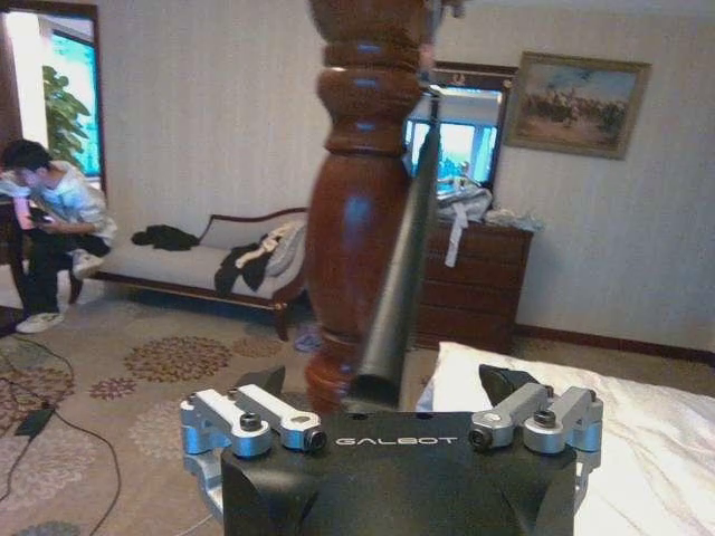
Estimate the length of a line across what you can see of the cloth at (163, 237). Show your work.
Actual span ≈ 48.0 cm
Opposite edges: (136, 233), (198, 242)
Apparent span = sqrt((198 - 136)^2 + (242 - 233)^2) = 63 px
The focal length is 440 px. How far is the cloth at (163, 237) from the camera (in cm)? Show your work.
Distance from the camera = focal length * actual span / apparent span = 440 * 48.0 / 63 = 335.2 cm
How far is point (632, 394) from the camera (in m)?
1.346
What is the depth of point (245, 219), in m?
3.517
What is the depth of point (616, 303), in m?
3.284
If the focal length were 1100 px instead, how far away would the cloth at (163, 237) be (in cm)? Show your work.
Distance from the camera = focal length * actual span / apparent span = 1100 * 48.0 / 63 = 838.1 cm
